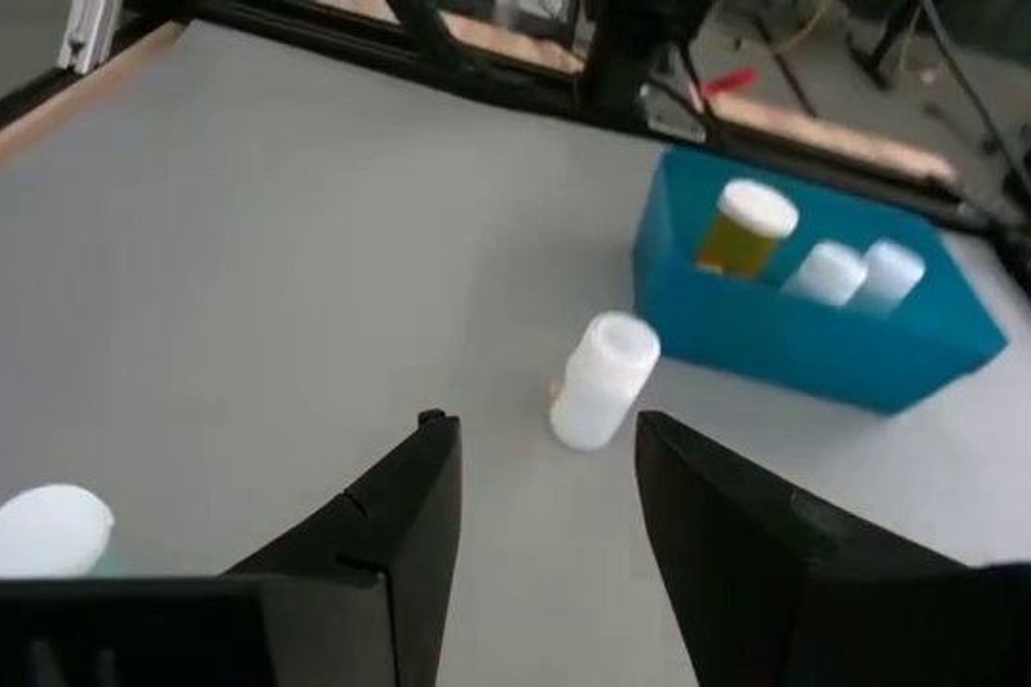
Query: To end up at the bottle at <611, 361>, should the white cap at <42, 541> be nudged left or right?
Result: right
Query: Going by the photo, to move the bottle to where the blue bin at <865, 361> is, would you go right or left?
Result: right
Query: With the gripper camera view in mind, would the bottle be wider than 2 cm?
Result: yes
